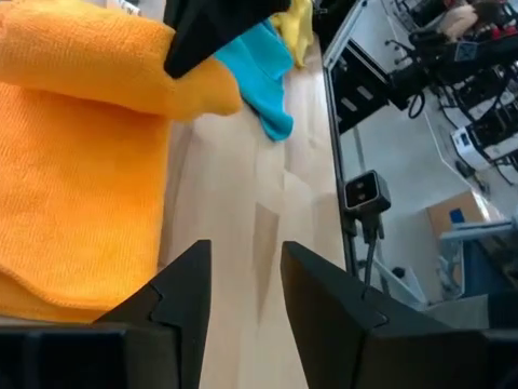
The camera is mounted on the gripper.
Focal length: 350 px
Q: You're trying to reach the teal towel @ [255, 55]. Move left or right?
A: right
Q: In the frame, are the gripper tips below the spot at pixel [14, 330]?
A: no
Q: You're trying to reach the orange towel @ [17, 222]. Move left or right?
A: left
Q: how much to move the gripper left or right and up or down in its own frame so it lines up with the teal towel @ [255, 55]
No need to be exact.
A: right 4 centimeters, up 7 centimeters
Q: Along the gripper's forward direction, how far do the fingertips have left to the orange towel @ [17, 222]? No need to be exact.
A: 8 centimeters
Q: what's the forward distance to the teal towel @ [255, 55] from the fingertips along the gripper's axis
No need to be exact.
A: 42 centimeters
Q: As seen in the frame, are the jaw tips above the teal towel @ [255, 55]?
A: no
